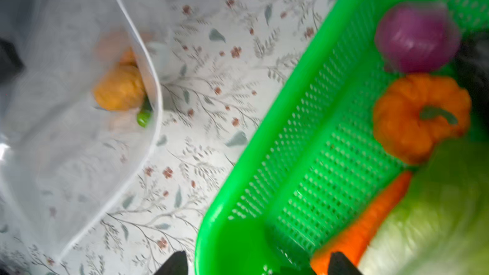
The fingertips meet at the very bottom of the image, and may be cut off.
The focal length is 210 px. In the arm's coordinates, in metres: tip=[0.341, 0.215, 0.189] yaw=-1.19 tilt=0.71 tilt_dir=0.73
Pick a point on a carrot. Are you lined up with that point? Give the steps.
Carrot: at (351, 241)
Where the gripper would land if it went straight down: (296, 215)
Error right in the image: about 0.056 m
Error up in the image: about -0.017 m
Image right, in the arm's axes = (cos(yaw), sin(yaw)) = (cos(-1.19), sin(-1.19)) = (0.372, -0.928)
Image up, in the arm's axes = (-sin(yaw), cos(yaw)) = (0.928, 0.372)
Move = error right * image right + error up * image up = 0.056 * (0.372, -0.928) + (-0.017) * (0.928, 0.372) = (0.005, -0.058) m
New position = tip + move = (0.341, 0.215) + (0.005, -0.058) = (0.346, 0.157) m
Distance to move = sqrt(0.005^2 + (-0.058)^2) = 0.058 m
Lined up (within 0.02 m)? 0.058 >= 0.02, so no
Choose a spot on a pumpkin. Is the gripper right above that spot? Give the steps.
Pumpkin: at (421, 111)
Where the gripper would land if it went straight down: (296, 215)
Error right in the image: about 0.120 m
Error up in the image: about 0.092 m
Image right, in the arm's axes = (cos(yaw), sin(yaw)) = (cos(-1.19), sin(-1.19)) = (0.372, -0.928)
Image up, in the arm's axes = (-sin(yaw), cos(yaw)) = (0.928, 0.372)
Move = error right * image right + error up * image up = 0.120 * (0.372, -0.928) + 0.092 * (0.928, 0.372) = (0.130, -0.077) m
New position = tip + move = (0.341, 0.215) + (0.130, -0.077) = (0.471, 0.138) m
Distance to move = sqrt(0.130^2 + (-0.077)^2) = 0.151 m
Lined up (within 0.02 m)? 0.151 >= 0.02, so no
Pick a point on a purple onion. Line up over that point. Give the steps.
Purple onion: at (417, 34)
Where the gripper would land if it went straight down: (296, 215)
Error right in the image: about 0.120 m
Error up in the image: about 0.157 m
Image right, in the arm's axes = (cos(yaw), sin(yaw)) = (cos(-1.19), sin(-1.19)) = (0.372, -0.928)
Image up, in the arm's axes = (-sin(yaw), cos(yaw)) = (0.928, 0.372)
Move = error right * image right + error up * image up = 0.120 * (0.372, -0.928) + 0.157 * (0.928, 0.372) = (0.190, -0.053) m
New position = tip + move = (0.341, 0.215) + (0.190, -0.053) = (0.531, 0.162) m
Distance to move = sqrt(0.190^2 + (-0.053)^2) = 0.197 m
Already lined up (within 0.02 m)? 0.197 >= 0.02, so no
